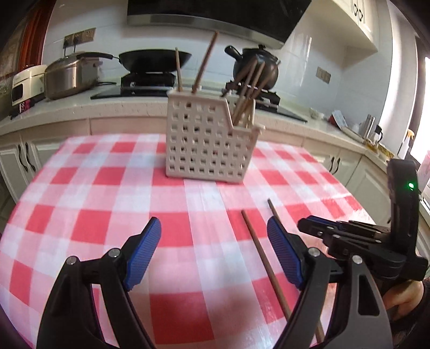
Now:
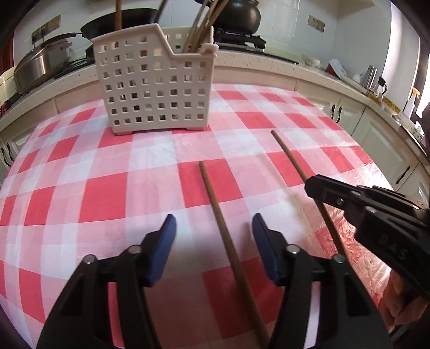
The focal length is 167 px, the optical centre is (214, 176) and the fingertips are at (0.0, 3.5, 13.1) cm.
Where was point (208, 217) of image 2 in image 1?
[252, 248]
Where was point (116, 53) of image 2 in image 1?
[188, 113]
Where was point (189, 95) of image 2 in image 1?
[235, 158]
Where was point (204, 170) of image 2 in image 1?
[246, 216]
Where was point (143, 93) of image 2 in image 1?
[202, 150]
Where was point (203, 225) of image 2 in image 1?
[249, 253]
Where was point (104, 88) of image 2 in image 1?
[170, 138]
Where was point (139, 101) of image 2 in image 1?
[197, 155]
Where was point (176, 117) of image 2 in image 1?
[222, 172]
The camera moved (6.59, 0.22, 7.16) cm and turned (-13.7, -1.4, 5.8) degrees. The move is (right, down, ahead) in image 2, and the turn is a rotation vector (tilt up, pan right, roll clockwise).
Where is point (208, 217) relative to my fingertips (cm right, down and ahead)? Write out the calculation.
Same point in image 1: (252, 248)
Lens distortion: too large to triangulate
Estimated depth ≈ 14.1 cm
Right of the camera = (x - centre x) · depth / focal length = (208 - 214) · 14.1 / 167 = -0.5 cm
Down from the camera = (y - centre y) · depth / focal length = (217 - 176) · 14.1 / 167 = 3.5 cm
Offset = (right, down, depth) - fingertips = (-0.5, 3.5, 14.1) - (0.0, 3.5, 13.1) = (-0.5, 0.0, 1.0) cm
Would the fingertips close on that exact spot? maybe
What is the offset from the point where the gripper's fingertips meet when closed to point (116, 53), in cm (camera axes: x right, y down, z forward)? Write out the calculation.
Same point in image 1: (188, 113)
Lens distortion: too large to triangulate
Estimated depth ≈ 12.2 cm
Right of the camera ≈ -10.9 cm
Down from the camera ≈ -13.7 cm
Offset = (right, down, depth) - fingertips = (-10.9, -13.7, 12.2) - (0.0, 3.5, 13.1) = (-10.9, -17.2, -0.9) cm
Would the fingertips close on that exact spot? no
